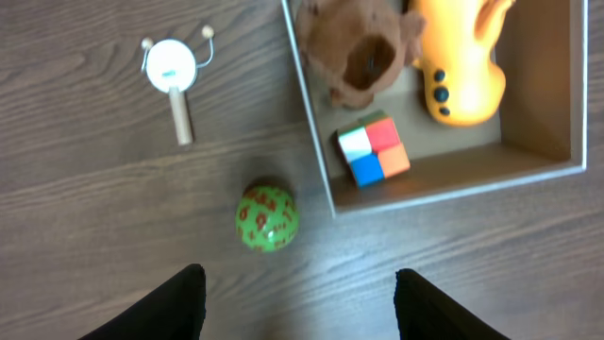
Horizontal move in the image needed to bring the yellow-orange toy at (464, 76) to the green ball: left.
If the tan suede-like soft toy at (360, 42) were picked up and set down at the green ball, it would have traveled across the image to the left.
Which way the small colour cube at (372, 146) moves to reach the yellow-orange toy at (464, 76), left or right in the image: right.
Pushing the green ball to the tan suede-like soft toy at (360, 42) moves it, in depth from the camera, closer
